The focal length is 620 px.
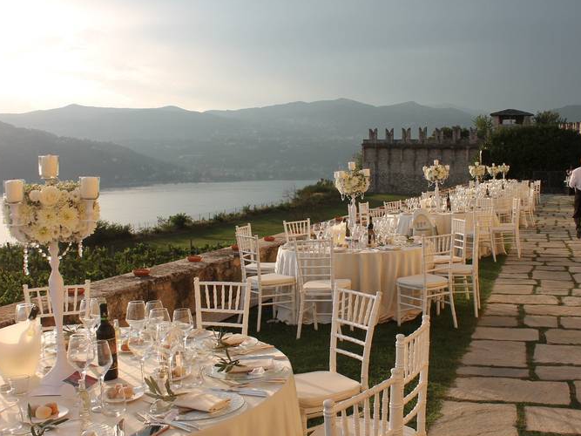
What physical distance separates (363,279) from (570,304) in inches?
90.7

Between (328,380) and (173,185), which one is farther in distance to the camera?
(173,185)

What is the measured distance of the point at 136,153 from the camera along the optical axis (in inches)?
2068

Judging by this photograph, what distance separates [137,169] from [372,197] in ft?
62.4

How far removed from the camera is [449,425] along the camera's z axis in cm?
363

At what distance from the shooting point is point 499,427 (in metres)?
3.56

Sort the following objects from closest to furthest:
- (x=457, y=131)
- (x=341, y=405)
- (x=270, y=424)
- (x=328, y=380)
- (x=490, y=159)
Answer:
(x=341, y=405) → (x=270, y=424) → (x=328, y=380) → (x=490, y=159) → (x=457, y=131)

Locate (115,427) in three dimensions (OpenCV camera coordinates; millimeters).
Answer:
(-569, 681, 2049)

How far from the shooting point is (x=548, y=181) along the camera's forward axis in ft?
98.4

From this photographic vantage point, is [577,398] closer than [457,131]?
Yes

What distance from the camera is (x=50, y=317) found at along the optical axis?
394cm

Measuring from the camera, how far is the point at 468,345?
17.3 feet

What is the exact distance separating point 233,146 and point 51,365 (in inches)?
3023

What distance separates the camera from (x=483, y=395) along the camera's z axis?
4079mm

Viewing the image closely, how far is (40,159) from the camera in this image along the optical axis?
263cm

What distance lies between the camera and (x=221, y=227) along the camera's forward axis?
20.1 meters

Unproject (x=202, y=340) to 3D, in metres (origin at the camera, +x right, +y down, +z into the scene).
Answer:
(-0.41, 0.57, 2.90)

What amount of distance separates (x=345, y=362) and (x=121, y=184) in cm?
4194

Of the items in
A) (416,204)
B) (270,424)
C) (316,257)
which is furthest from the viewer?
(416,204)

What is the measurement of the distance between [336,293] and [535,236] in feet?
32.5

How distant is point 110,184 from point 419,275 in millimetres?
39194

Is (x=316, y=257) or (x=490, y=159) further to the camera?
(x=490, y=159)

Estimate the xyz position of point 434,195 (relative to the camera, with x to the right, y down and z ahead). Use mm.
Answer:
(2958, -458, 12648)
